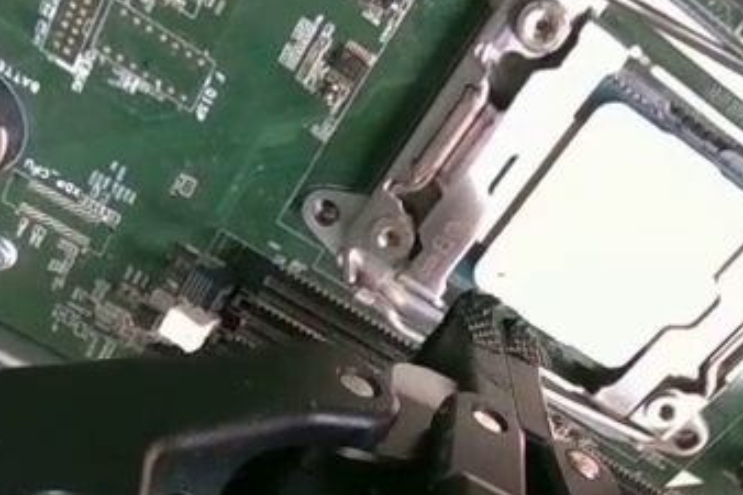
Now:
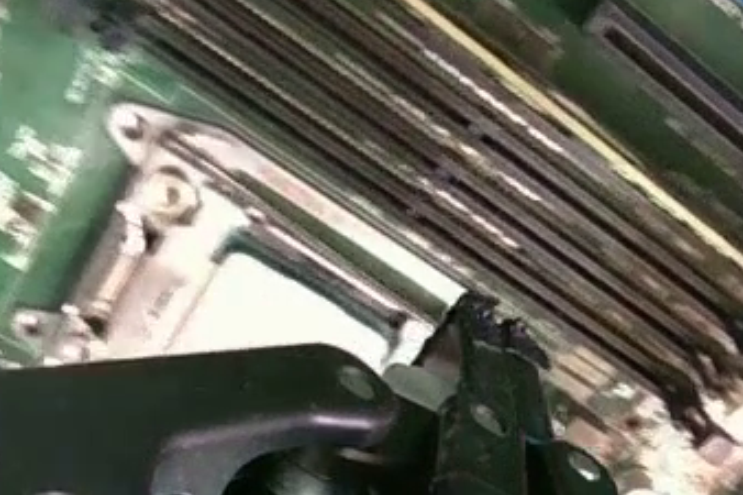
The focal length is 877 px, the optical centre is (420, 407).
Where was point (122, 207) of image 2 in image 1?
[478, 49]
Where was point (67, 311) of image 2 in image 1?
[380, 189]
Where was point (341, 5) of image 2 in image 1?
out of view
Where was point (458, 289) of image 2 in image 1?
out of view
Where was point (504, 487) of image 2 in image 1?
on the gripper
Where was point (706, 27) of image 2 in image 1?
out of view
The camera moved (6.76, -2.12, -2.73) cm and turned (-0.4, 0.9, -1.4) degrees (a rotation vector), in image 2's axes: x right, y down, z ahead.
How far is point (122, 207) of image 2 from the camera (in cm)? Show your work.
Match in image 1: (478, 49)
Lens distortion: small
Without the rotation = (478, 49) rotated by (0.4, -0.9, 1.4) degrees = (473, 44)
Disparity in x = 473 - 122 = 351 px
Pixels from centre = 473 - 420 = 53 px
Depth = (focal length * move right - pixels from centre * move ahead) / disparity = (877 * 6.76 - 53 * (-2.73)) / 351 = (5928.52 - (-144.69)) / 351 = 6073.21 / 351 = 17.3 cm
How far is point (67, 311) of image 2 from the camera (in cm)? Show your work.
Match in image 1: (380, 189)
Lens distortion: small
Without the rotation = (380, 189) rotated by (0.4, -0.9, 1.4) degrees = (372, 181)
Disparity in x = 372 - 67 = 305 px
Pixels from centre = 372 - 420 = -48 px
Depth = (focal length * move right - pixels from centre * move ahead) / disparity = (877 * 6.76 - (-48) * (-2.73)) / 305 = (5928.52 - 131.04) / 305 = 5797.48 / 305 = 19.0 cm
